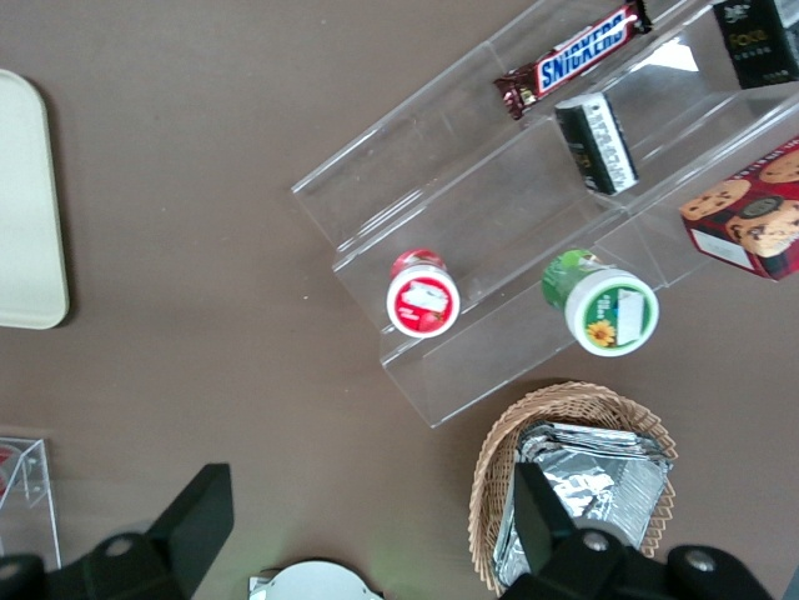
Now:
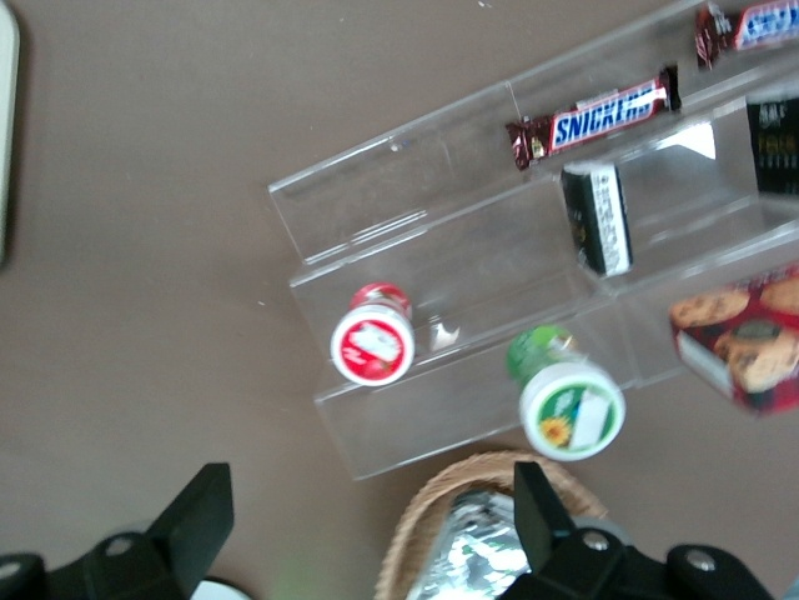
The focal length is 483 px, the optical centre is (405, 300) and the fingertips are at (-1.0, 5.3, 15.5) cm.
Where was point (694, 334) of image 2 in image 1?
[707, 223]
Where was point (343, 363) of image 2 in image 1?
[401, 322]
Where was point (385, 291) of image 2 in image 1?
[419, 255]
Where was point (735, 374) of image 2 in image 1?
[750, 244]
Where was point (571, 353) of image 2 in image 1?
[599, 265]
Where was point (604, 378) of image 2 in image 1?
[634, 279]
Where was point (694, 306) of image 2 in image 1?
[702, 200]
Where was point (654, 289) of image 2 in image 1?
[663, 197]
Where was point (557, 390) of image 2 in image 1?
[595, 295]
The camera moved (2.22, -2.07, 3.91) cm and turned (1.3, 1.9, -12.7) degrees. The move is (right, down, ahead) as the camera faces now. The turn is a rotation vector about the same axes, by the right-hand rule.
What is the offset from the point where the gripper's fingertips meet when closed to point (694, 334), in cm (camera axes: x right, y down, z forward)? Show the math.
Same point in image 1: (707, 223)
Lens distortion: small
With the camera's turn undone = (707, 223) rotated by (-1.3, -1.9, 12.7) degrees = (693, 300)
Disparity in y = 300 - 334 = -34 px
Pixels from centre = 300 - 300 = 0 px
Depth = (focal length * move down - pixels from centre * move ahead) / disparity = (483 * (-2.07) - 0 * 3.91) / (-34) = (-999.81 - 0) / (-34) = -999.81 / (-34) = 29.4 cm
Right of the camera ~ 17.8 cm
Down from the camera ~ 2.1 cm
From the fingertips = (right, down, depth) - fingertips = (17.8, 2.1, 29.4) - (-1.0, 5.3, 15.5) = (18.8, -3.2, 13.9) cm
Would the fingertips close on that exact spot? no
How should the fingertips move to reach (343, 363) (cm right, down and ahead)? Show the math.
Same point in image 1: (401, 322)
Lens distortion: small
With the camera's turn undone = (401, 322) rotated by (-1.3, -1.9, 12.7) degrees = (379, 330)
Disparity in x = 379 - 343 = 36 px
Pixels from centre = 379 - 405 = -26 px
Depth = (focal length * move right - pixels from centre * move ahead) / disparity = (483 * 2.22 - (-26) * 3.91) / 36 = (1072.26 - (-101.66)) / 36 = 1173.92 / 36 = 32.6 cm
Right of the camera = (x - centre x) * depth / focal length = (343 - 405) * 32.6 / 483 = -4.2 cm
Down from the camera = (y - centre y) * depth / focal length = (363 - 300) * 32.6 / 483 = 4.3 cm
From the fingertips = (right, down, depth) - fingertips = (-4.2, 4.3, 32.6) - (-1.0, 5.3, 15.5) = (-3.2, -1.0, 17.1) cm
Would the fingertips close on that exact spot? no
